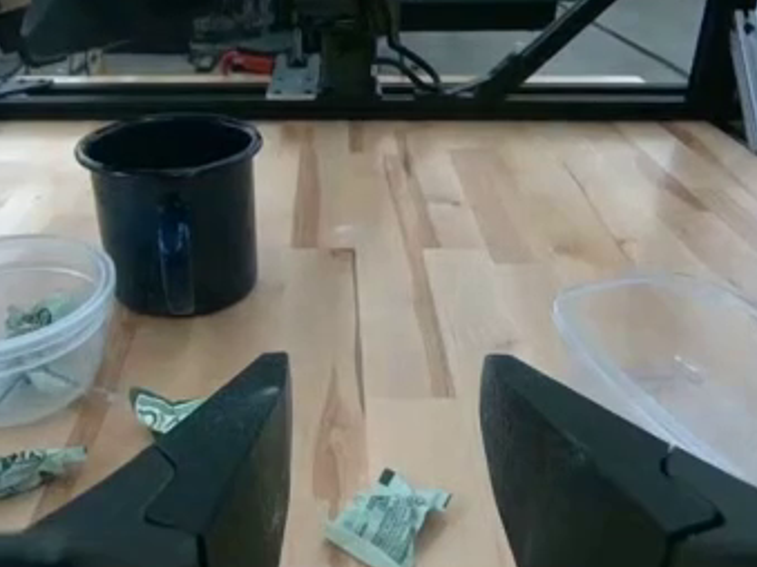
To tow the black mug over to the green-and-white packet at 374,530, which way should the robot drag it, left or right? Answer: right
Of the black mug and the green-and-white packet at 374,530, how many sit further right in the photo than the green-and-white packet at 374,530: none or one? Answer: none
Would a student be correct in claiming the camera is closer to the black mug than to the green-and-white packet at 374,530? Answer: no
